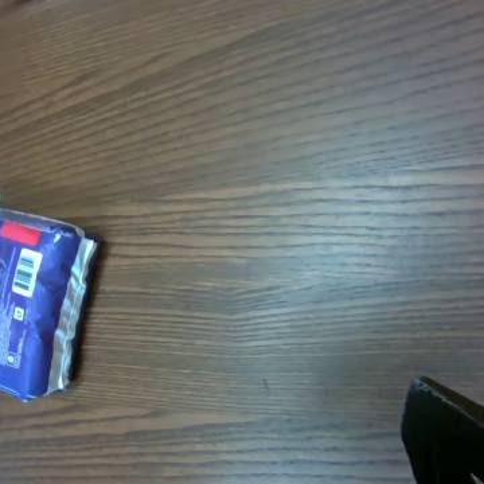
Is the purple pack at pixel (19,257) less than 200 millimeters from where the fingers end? No.
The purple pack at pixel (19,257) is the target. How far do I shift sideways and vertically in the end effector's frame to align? Left: 126 millimeters and down: 73 millimeters.
